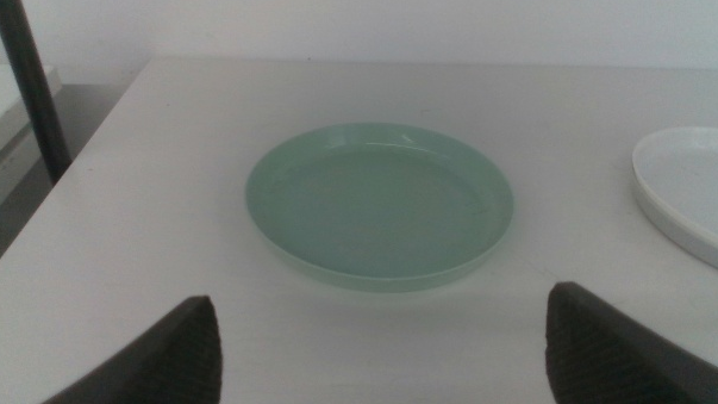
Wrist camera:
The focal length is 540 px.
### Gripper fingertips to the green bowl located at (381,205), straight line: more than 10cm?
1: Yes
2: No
1: Yes

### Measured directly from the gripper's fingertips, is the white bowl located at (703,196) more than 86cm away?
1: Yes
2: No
2: No

